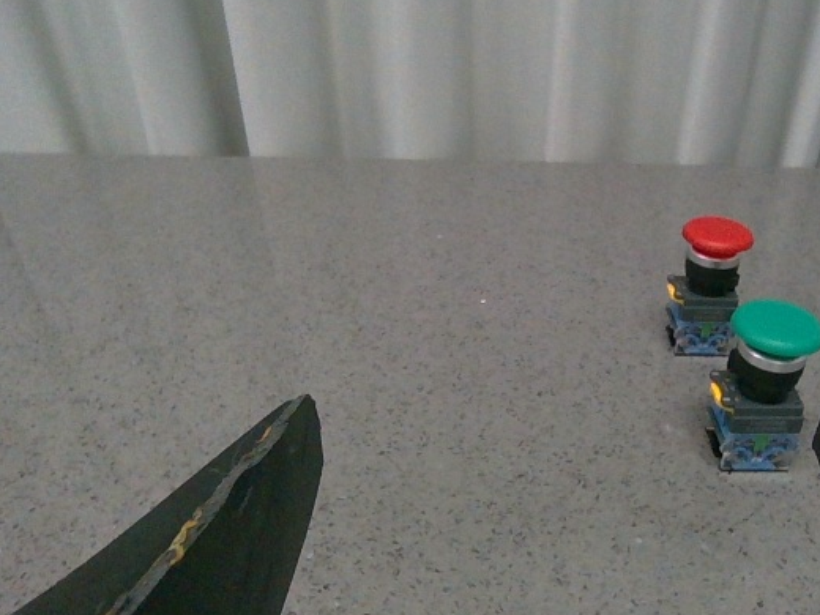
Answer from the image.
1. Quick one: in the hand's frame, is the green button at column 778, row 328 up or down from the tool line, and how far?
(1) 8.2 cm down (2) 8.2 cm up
(1)
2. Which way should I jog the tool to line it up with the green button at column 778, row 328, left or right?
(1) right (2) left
(1)
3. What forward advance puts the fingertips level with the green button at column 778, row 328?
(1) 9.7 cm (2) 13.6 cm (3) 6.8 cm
(2)
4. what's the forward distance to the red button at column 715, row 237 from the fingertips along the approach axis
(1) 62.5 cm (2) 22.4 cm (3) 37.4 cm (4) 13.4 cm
(2)
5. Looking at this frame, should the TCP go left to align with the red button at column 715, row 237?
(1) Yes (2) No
(2)
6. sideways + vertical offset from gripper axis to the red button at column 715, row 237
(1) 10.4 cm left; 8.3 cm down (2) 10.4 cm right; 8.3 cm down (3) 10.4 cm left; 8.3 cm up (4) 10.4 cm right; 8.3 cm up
(2)
